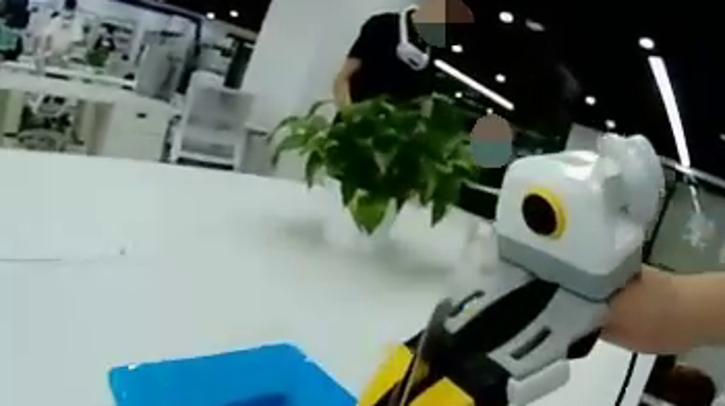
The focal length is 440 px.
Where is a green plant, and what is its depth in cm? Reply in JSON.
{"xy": [396, 156], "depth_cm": 75.0}
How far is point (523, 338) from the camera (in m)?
0.20
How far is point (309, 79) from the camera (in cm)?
293.1
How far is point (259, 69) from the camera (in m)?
3.33
